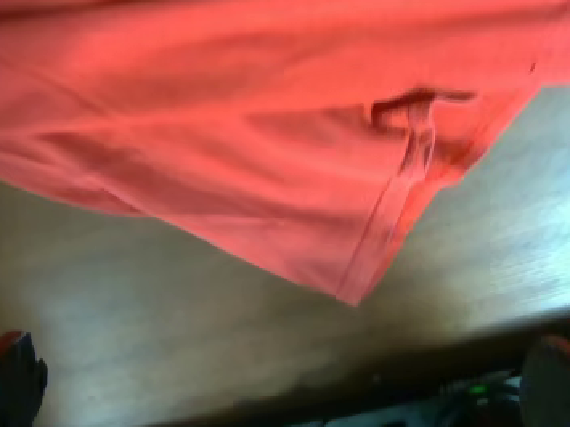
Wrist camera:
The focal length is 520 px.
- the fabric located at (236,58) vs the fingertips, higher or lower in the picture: higher
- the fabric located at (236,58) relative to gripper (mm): left 26 / up 5 / forward 228
